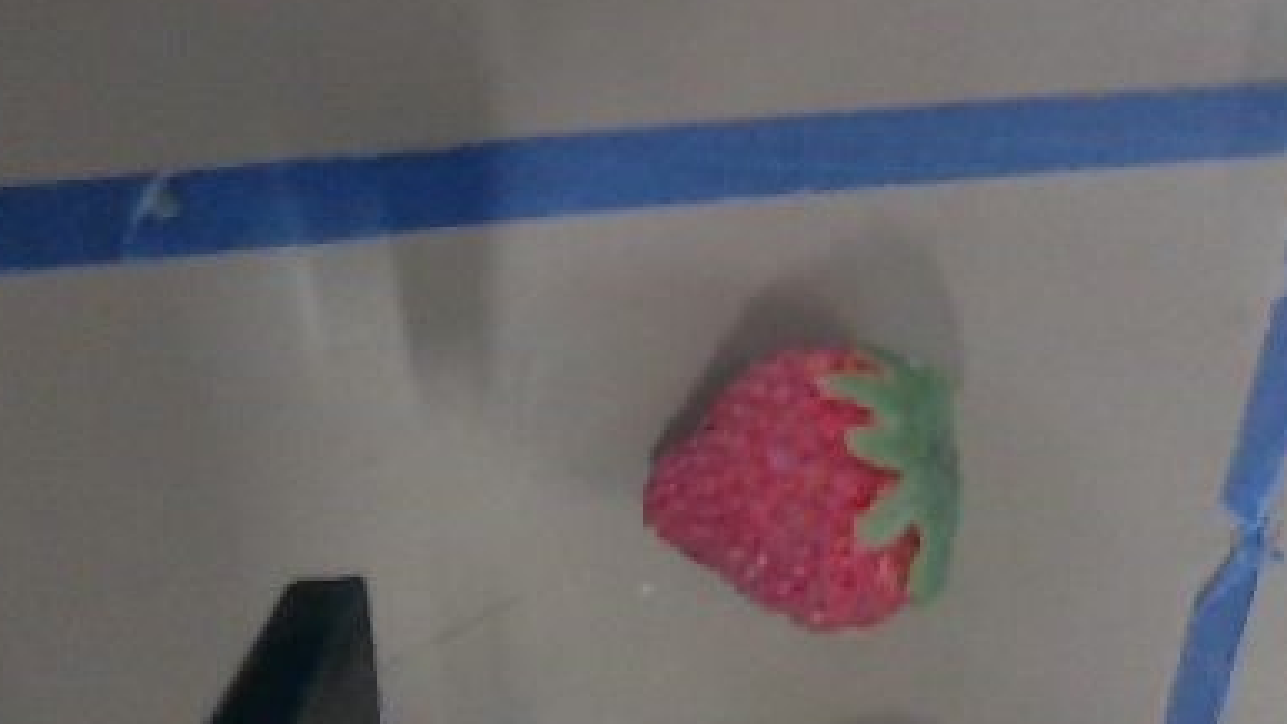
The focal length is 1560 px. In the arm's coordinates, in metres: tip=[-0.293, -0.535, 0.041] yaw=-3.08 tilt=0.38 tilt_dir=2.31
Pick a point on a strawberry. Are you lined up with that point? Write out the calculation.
Strawberry: pixel (811, 485)
Spot straight below the gripper: (822, 586)
Gap right in the picture ≈ 0.000 m
Gap up in the picture ≈ 0.010 m
Picture right, in the arm's axes = (cos(yaw), sin(yaw)) = (cos(-3.08), sin(-3.08)) = (-0.998, -0.062)
Picture up, in the arm's axes = (-sin(yaw), cos(yaw)) = (0.062, -0.998)
Move = gap right · picture right + gap up · picture up = 0.000 · (-0.998, -0.062) + 0.010 · (0.062, -0.998) = (0.001, -0.010) m
Target = tip + move = (-0.293, -0.535) + (0.001, -0.010) = (-0.292, -0.545) m
Distance to move = √(0.001² + (-0.010)²) = 0.010 m
Lined up (within 0.02 m)? 0.010 < 0.02, so yes
